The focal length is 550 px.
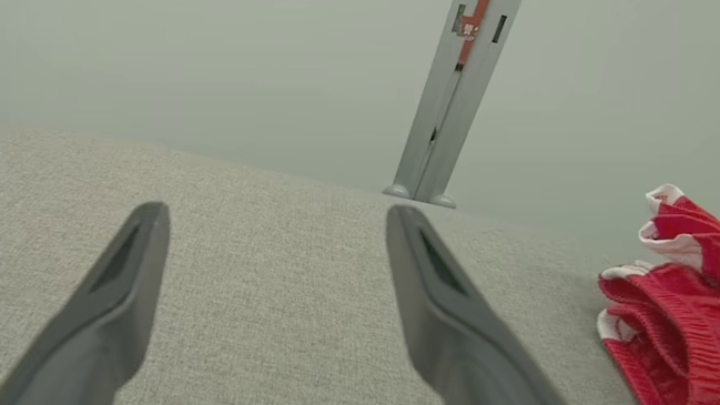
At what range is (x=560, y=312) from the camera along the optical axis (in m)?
0.380

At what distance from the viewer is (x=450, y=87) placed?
76.5 cm

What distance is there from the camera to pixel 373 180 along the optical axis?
82.3 cm

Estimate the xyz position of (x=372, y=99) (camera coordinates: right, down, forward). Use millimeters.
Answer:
(16, -144, 763)

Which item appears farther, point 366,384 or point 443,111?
point 443,111

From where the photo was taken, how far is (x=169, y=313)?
0.276 metres

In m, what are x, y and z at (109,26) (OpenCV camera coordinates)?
(-0.337, -0.242, 0.683)

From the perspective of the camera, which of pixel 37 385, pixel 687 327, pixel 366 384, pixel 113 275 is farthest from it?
pixel 687 327

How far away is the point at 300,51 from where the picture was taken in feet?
2.376

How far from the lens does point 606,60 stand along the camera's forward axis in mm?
760

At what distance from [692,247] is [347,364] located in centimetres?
21.0

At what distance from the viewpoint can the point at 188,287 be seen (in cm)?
29.6

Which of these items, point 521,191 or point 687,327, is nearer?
point 687,327

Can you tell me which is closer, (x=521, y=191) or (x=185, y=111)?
(x=185, y=111)

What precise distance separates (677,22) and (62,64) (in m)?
0.811

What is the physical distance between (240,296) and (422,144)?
54.0 centimetres

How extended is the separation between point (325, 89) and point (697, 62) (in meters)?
0.476

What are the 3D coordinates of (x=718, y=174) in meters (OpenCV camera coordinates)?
(0.498, -0.040, 0.853)

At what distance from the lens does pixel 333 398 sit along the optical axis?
26.1 cm

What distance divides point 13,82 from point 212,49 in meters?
0.303

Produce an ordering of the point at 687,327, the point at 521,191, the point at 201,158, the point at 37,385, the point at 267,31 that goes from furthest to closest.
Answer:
the point at 521,191
the point at 267,31
the point at 201,158
the point at 687,327
the point at 37,385

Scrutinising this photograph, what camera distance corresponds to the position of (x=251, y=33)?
707 mm
